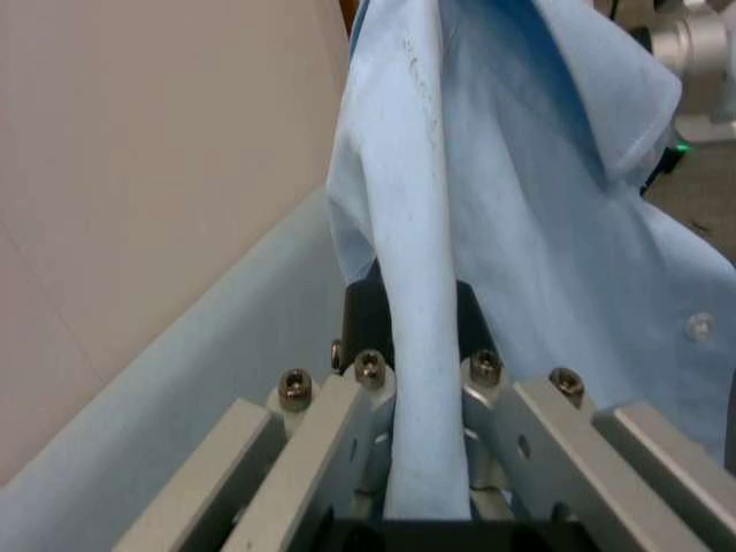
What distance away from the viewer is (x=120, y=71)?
1.800 ft

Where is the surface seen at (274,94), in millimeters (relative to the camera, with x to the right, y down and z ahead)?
(-191, -290, 780)

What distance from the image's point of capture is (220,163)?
684 millimetres

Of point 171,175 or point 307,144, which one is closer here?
point 171,175

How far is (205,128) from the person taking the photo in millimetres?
660

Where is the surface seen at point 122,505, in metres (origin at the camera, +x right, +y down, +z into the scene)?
(-0.322, 0.225, 0.490)

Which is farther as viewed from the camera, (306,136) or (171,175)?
(306,136)

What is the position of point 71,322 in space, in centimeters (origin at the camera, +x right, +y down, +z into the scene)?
(-40.2, 4.5, 50.7)

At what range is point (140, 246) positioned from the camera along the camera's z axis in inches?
22.77

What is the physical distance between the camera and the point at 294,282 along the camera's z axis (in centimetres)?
70.3

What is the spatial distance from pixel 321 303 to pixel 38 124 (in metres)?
0.47

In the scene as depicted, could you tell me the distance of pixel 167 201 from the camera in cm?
60.9

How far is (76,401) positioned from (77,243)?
6.52 inches

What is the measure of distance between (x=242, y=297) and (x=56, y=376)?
25.5 cm

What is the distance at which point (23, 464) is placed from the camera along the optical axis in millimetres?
469

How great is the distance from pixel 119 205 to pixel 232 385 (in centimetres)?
26.6

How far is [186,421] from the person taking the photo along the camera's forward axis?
545 millimetres

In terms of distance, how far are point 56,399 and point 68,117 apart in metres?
0.28

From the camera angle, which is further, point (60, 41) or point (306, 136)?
point (306, 136)

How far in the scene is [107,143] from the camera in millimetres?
537

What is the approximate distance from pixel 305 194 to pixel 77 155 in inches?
16.95
